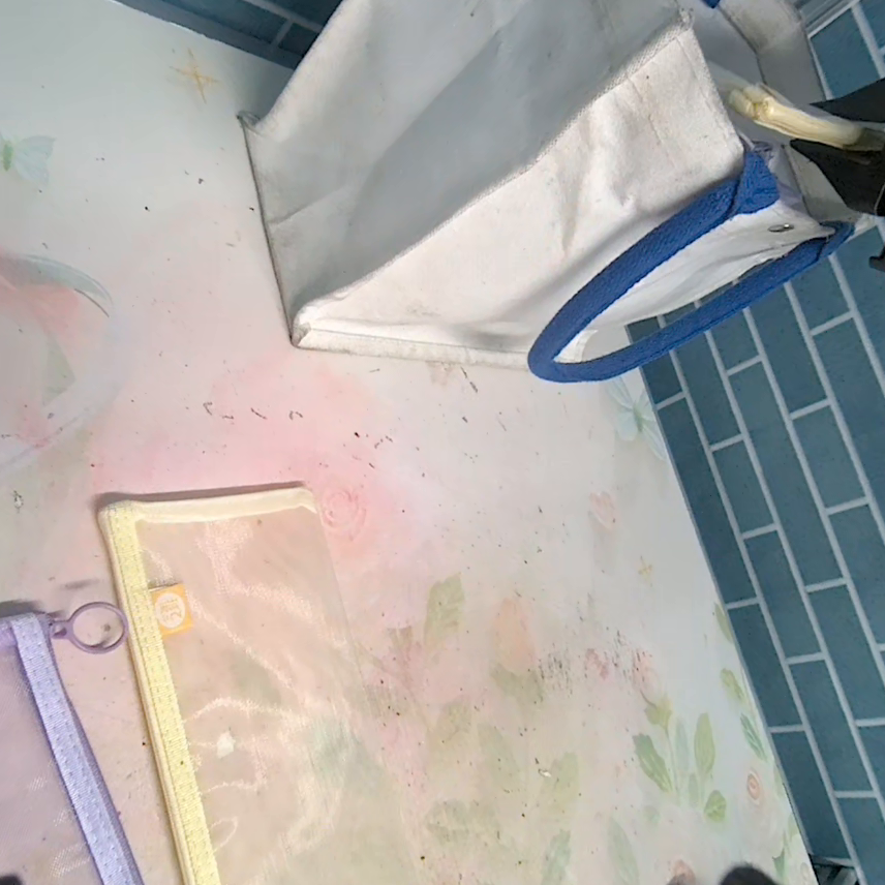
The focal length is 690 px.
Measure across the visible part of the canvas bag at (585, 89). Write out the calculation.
Actual size ≈ 37.5 cm
Endpoints: (252, 162), (807, 42)
Size in the image = √((807 - 252)² + (162 - 42)²) = 568 px
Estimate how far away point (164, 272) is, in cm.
37.4
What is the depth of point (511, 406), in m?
0.547
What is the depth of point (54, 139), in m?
0.356
